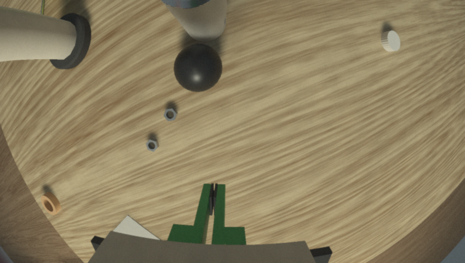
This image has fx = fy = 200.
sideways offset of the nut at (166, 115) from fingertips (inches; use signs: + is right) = -2.8
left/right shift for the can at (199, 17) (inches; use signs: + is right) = -0.4
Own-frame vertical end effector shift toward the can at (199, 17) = up
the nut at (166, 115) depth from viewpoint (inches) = 10.1
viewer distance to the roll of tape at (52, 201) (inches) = 11.0
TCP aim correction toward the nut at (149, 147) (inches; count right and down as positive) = (-4.0, 0.0)
